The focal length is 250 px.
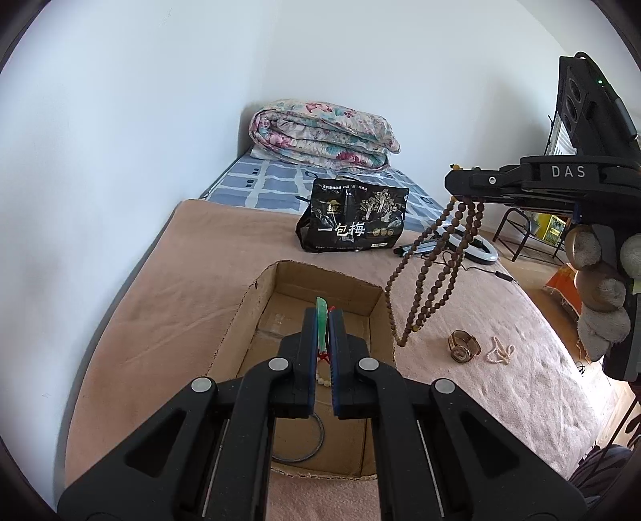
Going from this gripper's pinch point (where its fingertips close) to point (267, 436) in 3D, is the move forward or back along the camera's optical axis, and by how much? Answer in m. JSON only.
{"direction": "back", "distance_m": 0.080}

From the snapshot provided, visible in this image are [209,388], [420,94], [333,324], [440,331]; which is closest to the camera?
[209,388]

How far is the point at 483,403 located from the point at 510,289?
1.428 feet

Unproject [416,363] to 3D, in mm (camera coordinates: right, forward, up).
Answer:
(137, 312, -159)

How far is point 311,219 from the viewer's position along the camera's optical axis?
0.461 meters

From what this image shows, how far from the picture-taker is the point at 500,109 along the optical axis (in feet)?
4.533

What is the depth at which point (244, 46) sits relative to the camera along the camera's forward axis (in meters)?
0.640

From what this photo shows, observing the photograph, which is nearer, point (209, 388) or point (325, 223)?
point (209, 388)

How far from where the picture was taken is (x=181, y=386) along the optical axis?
21.3cm

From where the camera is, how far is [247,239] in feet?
1.587

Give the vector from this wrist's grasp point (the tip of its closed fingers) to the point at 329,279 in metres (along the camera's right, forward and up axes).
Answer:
(0.013, 0.221, -0.003)

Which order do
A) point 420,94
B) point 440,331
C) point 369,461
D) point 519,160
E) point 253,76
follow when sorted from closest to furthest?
point 369,461 < point 440,331 < point 253,76 < point 420,94 < point 519,160

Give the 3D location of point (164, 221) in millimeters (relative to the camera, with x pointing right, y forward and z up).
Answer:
(-335, 451, 66)

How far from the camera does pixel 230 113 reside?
0.764 metres

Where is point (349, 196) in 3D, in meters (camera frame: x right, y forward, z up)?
(0.055, 0.476, 0.110)

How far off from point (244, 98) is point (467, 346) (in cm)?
116.9

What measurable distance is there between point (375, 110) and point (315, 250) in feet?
4.484

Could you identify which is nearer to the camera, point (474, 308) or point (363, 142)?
point (474, 308)

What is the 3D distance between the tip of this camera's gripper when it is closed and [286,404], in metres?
0.067

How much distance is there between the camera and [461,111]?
1.422 metres

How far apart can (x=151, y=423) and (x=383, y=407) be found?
0.226 feet

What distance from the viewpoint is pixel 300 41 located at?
111.1 centimetres

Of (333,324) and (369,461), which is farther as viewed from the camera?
(369,461)

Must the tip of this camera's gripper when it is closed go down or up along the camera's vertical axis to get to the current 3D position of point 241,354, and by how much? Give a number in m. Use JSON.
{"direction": "down", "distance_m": 0.083}

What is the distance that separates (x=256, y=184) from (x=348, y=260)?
18.83 inches

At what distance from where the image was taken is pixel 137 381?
19.4 centimetres

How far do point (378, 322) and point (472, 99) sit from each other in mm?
1969
